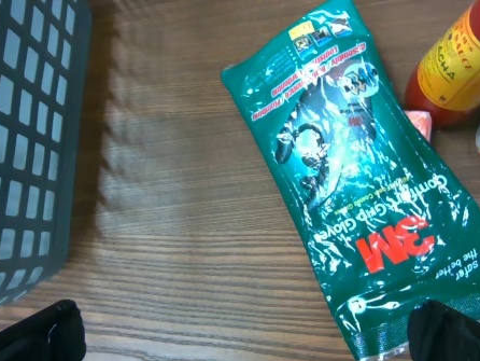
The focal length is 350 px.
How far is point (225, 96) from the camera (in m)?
0.358
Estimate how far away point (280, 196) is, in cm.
33.5
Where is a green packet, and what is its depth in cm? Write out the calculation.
Position in the image: (405, 247)
Endpoints: (301, 237), (433, 153)
Size in the image = √((433 − 301)² + (237 − 153)²) = 156 px
Actual size ≈ 12.6 cm
Distance = focal length × actual size ÷ size in the image = 350 × 12.6 ÷ 156 = 28.3 cm
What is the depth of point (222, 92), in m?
0.359
